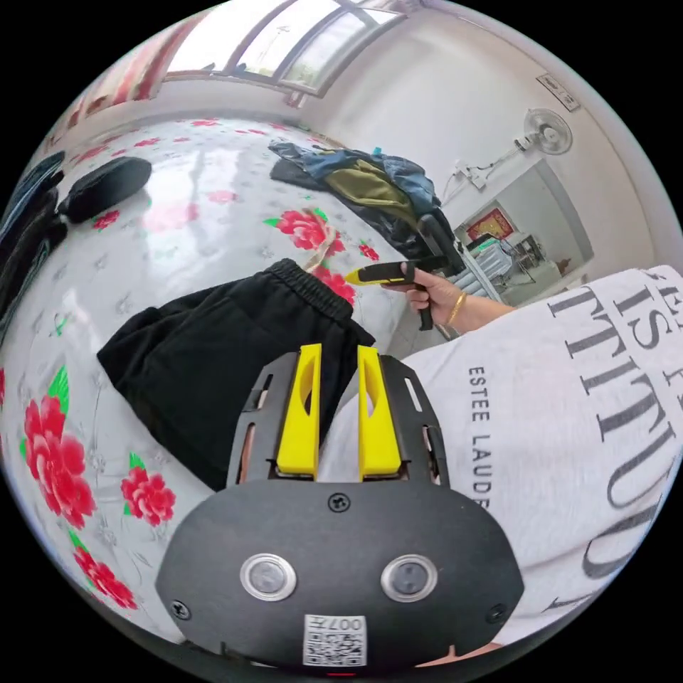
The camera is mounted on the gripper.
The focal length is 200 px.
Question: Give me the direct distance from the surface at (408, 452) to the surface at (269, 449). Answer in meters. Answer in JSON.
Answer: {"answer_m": 0.051}

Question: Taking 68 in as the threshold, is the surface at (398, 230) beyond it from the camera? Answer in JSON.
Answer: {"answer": false}

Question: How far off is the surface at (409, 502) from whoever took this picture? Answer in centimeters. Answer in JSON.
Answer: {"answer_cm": 4.5}

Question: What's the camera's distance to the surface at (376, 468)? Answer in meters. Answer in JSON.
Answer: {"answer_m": 0.062}

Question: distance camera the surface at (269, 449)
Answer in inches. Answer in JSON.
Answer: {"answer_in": 2.5}

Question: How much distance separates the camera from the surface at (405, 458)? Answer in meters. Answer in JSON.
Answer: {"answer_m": 0.064}

